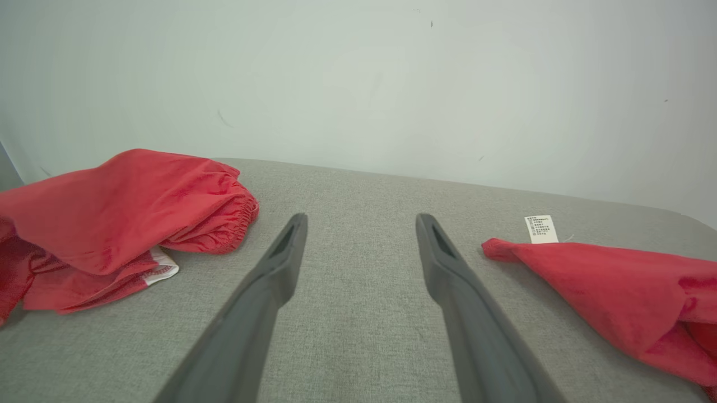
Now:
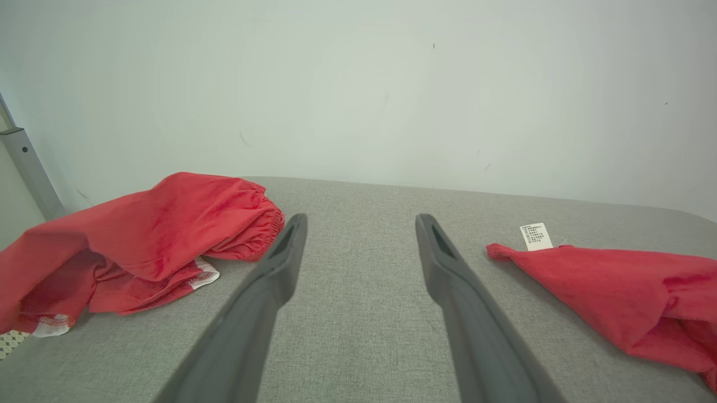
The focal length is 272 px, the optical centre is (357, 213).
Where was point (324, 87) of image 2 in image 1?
[312, 63]
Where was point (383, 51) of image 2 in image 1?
[377, 27]
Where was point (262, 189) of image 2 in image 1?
[235, 172]
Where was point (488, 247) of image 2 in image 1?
[484, 244]
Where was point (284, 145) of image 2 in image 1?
[267, 126]
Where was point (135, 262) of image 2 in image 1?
[75, 253]
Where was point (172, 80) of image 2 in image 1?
[143, 49]
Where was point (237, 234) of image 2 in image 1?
[198, 223]
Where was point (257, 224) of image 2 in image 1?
[224, 211]
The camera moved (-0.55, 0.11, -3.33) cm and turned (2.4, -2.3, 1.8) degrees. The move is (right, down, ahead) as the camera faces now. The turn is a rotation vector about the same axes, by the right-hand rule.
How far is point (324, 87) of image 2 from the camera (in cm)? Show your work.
Match in image 1: (312, 63)
Lens distortion: small
Without the rotation = (312, 63) rotated by (-2.4, 2.3, -1.8) degrees = (320, 80)
Disparity in y = 80 − 87 = -7 px, too small to triangulate
Estimated depth ≈ 55.0 cm
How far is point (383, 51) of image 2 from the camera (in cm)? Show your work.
Match in image 1: (377, 27)
Lens distortion: small
Without the rotation = (377, 27) rotated by (-2.4, 2.3, -1.8) degrees = (382, 42)
Disparity in y = 42 − 51 = -9 px, too small to triangulate
Estimated depth ≈ 52.1 cm
